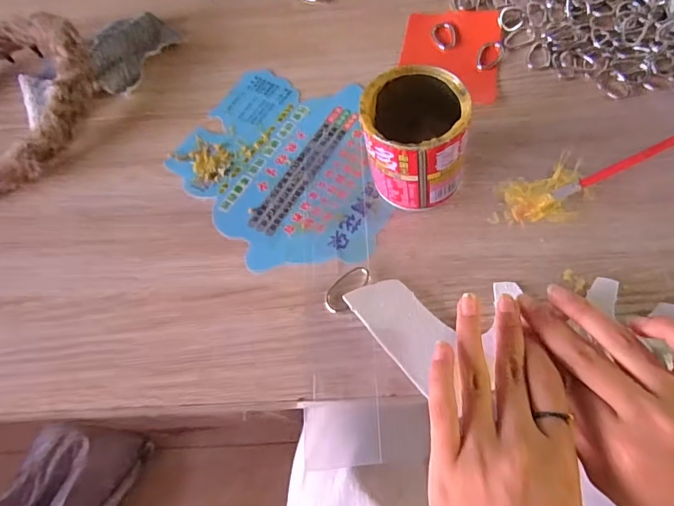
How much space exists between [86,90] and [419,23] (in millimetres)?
262

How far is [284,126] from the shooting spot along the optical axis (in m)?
0.363

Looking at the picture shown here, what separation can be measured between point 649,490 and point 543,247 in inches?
5.60

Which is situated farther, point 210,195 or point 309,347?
point 210,195

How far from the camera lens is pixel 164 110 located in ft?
1.281

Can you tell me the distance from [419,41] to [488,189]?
0.493 ft

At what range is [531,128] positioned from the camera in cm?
33.0

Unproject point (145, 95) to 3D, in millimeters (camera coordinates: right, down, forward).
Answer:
(-149, -127, 399)

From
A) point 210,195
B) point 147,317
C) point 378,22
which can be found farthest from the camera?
point 378,22

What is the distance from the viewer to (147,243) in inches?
13.22

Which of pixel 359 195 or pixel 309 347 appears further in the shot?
pixel 359 195

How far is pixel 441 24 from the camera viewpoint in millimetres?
376

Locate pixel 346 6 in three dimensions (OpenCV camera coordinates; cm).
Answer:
(1.1, -22.0, 41.2)

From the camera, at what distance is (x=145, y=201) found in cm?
35.2

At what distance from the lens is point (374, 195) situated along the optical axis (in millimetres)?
324

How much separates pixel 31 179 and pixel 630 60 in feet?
1.491

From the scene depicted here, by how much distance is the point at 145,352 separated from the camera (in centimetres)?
30.1

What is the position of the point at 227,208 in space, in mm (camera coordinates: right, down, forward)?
(-73, -32, 340)

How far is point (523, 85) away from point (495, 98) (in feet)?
0.088

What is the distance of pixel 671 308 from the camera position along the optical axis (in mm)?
254

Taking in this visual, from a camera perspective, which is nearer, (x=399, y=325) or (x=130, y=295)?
(x=399, y=325)

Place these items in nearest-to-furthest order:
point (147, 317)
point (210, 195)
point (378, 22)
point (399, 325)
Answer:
point (399, 325)
point (147, 317)
point (210, 195)
point (378, 22)

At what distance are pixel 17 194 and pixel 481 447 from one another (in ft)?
1.188
